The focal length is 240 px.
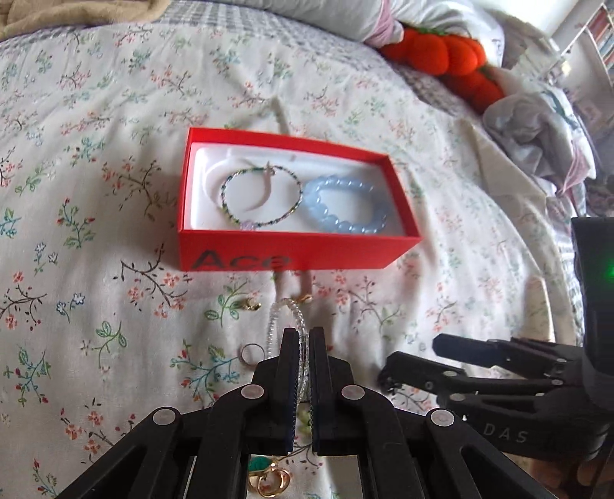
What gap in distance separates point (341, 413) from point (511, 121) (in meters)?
0.82

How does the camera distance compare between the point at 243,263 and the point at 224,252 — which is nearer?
the point at 224,252

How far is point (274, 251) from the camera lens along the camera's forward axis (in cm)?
18.9

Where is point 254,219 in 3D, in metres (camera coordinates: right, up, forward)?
(-0.037, 0.027, 0.193)

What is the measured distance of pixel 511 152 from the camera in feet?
1.79

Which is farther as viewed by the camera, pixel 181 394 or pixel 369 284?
pixel 369 284

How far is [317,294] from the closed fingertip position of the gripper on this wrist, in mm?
91

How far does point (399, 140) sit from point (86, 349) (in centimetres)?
50.0

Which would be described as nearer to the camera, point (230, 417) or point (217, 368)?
point (230, 417)

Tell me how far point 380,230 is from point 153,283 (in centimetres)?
17.6

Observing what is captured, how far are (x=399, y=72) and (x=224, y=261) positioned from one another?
0.76 meters

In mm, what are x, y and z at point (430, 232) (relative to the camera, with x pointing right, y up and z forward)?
(142, 31, 306)

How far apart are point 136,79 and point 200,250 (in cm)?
31.4

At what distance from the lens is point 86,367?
0.417 ft

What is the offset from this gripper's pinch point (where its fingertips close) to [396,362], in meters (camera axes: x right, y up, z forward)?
(0.055, -0.029, 0.028)

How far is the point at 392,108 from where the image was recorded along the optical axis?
432 mm

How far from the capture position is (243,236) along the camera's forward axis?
0.16m

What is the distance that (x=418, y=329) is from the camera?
23.6 cm

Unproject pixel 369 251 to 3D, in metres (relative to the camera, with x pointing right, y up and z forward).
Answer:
(0.047, 0.006, 0.213)

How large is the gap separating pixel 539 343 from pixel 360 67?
0.51m

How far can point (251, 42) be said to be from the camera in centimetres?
32.9

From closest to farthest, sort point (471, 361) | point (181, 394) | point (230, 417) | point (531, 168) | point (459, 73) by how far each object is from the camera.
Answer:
point (230, 417) < point (181, 394) < point (471, 361) < point (531, 168) < point (459, 73)

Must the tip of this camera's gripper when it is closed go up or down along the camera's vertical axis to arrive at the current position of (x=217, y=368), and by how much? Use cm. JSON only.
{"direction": "down", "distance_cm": 3.7}

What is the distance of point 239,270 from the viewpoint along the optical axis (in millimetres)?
207

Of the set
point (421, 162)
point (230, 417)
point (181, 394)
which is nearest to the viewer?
point (230, 417)

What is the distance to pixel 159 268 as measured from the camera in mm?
182

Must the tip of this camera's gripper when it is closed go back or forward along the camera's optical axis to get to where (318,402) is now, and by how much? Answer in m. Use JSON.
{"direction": "back", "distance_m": 0.057}
